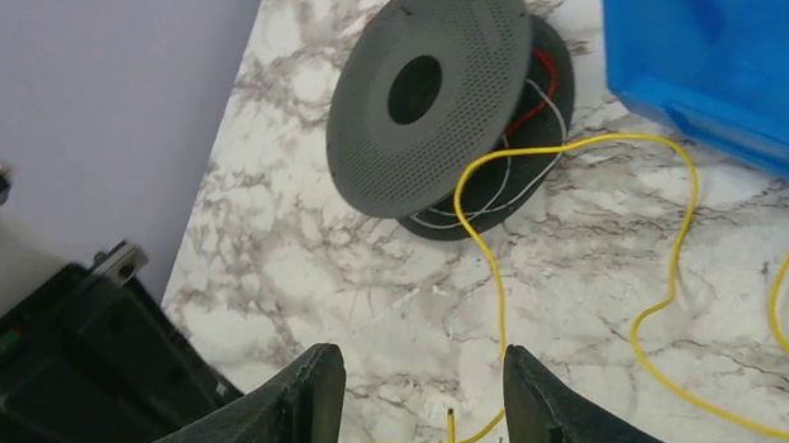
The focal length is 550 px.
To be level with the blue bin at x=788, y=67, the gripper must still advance 8.1 inches.
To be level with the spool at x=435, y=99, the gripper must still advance 11.7 inches.
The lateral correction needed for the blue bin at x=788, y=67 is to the right.
